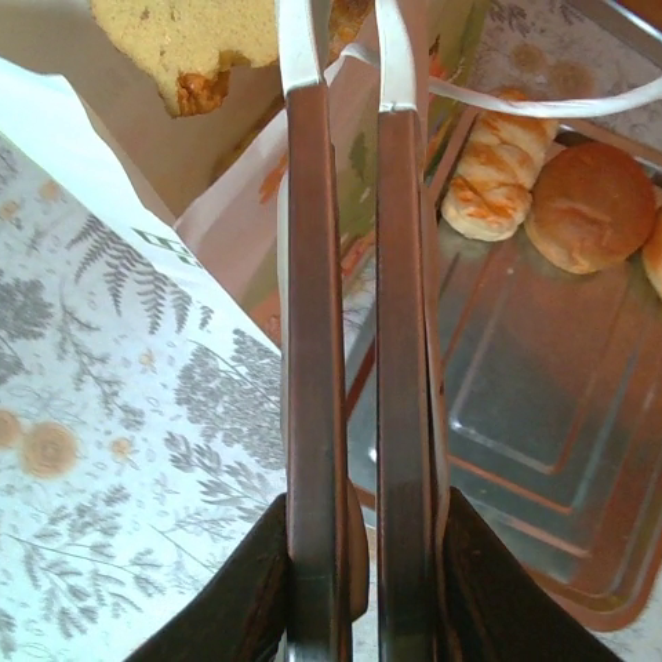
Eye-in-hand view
toward the brown roll, the camera-relative depth direction for the slice: farther
To reach the striped croissant, the slice would have to move horizontally in the image, toward the right.
The move from the brown roll at pixel <589, 207> to the striped croissant at pixel <497, 179> in camera left/right, up/down and forward/back is 6.3 cm left, 2.0 cm up and 0.4 cm forward.
